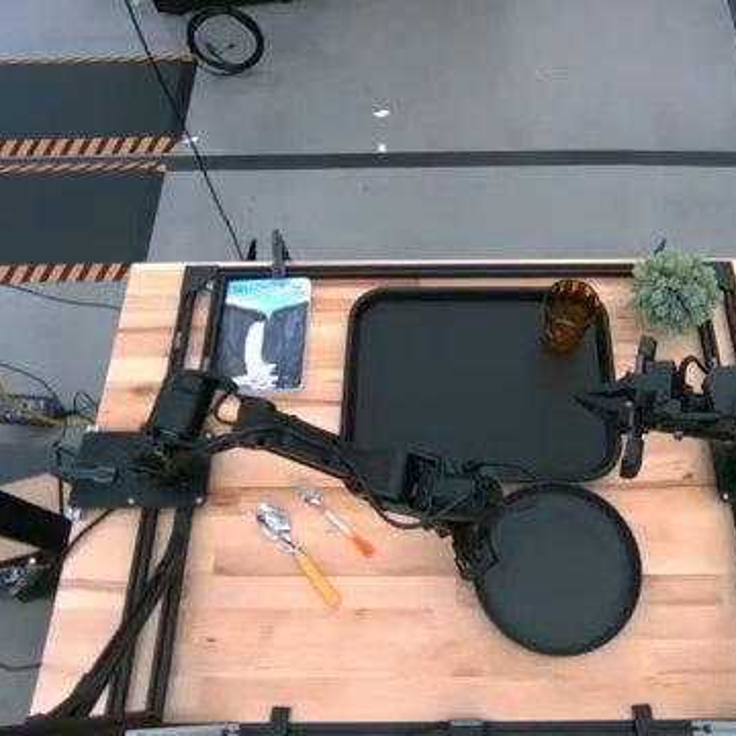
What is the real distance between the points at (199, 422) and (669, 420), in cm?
52.3
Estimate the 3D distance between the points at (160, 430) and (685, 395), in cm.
60.1
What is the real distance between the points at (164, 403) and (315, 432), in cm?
16.1
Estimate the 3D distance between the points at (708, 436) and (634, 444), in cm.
9.9
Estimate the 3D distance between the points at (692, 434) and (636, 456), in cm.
8.8
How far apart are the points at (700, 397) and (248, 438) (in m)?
0.53
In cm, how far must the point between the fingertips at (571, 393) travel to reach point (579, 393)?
1.3
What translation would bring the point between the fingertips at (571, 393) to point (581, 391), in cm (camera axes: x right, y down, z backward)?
1.1, -0.3, 0.9
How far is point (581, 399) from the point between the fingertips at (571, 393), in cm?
1.8
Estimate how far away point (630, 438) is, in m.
0.77
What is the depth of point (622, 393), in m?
0.82
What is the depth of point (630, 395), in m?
0.82
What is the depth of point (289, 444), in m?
0.71
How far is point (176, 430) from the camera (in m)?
0.68
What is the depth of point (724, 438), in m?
0.78
